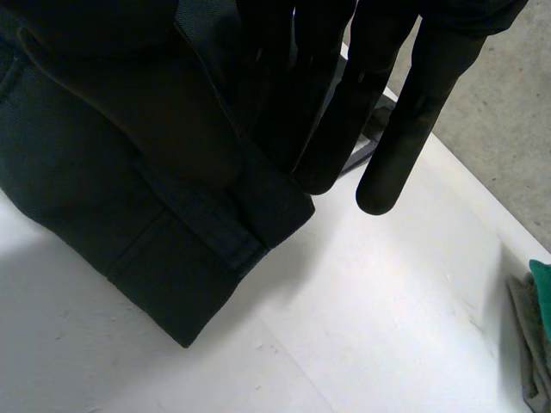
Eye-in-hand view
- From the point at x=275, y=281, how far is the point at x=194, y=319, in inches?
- I'd say 2.3 in.
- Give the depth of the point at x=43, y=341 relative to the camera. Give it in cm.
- The camera is 10.3 cm from the point at x=43, y=341.
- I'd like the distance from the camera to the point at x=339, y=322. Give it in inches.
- Approximately 7.0 in.
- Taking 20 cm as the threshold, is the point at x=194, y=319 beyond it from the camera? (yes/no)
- No
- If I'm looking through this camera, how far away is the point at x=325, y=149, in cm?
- 13.8 cm or so.
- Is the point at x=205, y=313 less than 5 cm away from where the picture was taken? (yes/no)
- No
